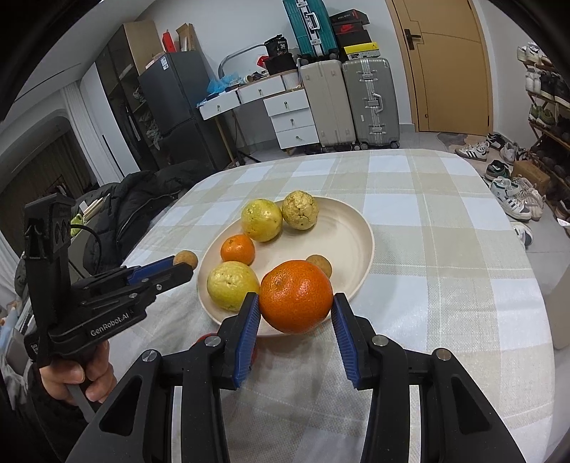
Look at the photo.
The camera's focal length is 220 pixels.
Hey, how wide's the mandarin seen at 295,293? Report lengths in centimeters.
4.2 centimeters
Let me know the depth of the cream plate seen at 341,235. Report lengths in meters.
0.263 meters
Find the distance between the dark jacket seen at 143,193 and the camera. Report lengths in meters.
0.714 meters
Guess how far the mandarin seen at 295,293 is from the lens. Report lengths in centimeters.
11.1 centimeters
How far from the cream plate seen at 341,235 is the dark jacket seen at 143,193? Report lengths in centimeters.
83.5 centimeters
